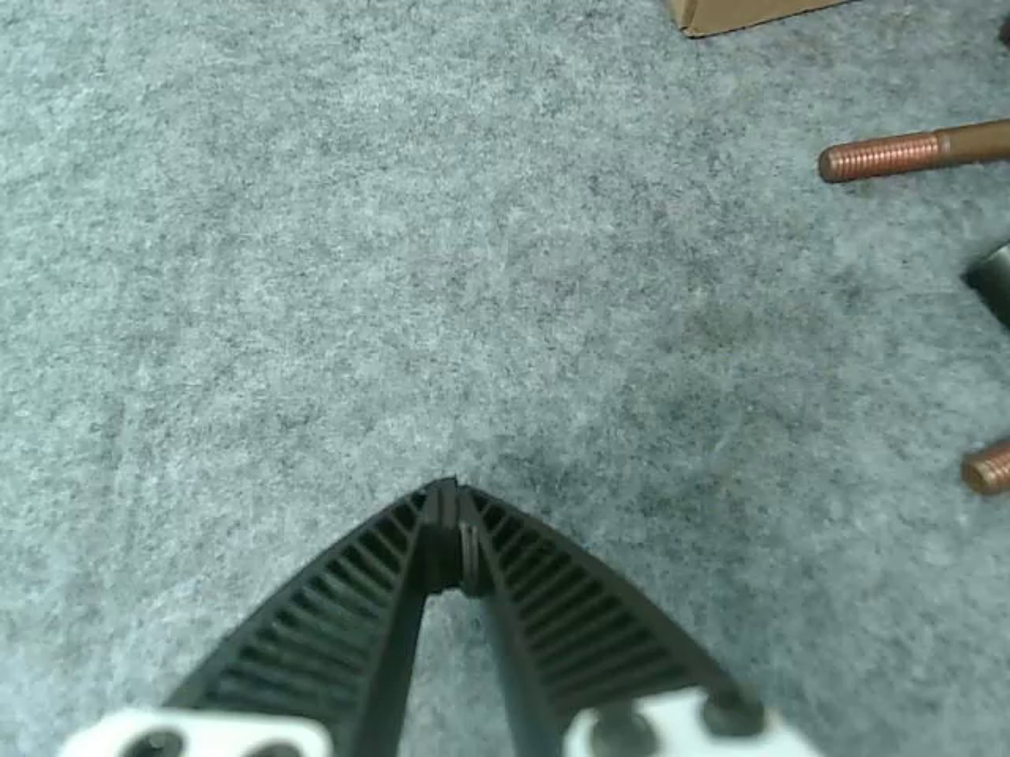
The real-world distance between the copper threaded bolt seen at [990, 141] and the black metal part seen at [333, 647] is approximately 202 mm.
